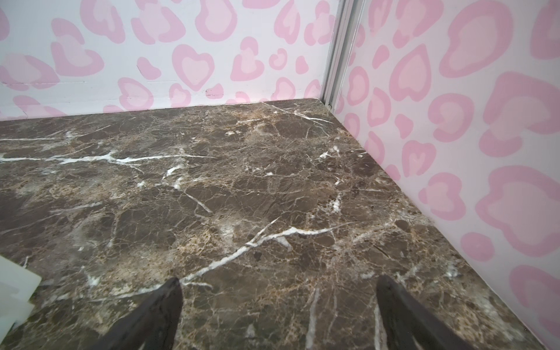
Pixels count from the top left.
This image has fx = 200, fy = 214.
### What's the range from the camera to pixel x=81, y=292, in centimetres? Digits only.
16.1

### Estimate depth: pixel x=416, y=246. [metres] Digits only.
0.213

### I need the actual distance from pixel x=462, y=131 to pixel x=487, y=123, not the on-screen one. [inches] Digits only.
1.0

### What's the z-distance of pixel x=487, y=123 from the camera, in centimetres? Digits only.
22.5

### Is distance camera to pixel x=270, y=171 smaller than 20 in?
yes

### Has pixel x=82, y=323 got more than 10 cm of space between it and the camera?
yes

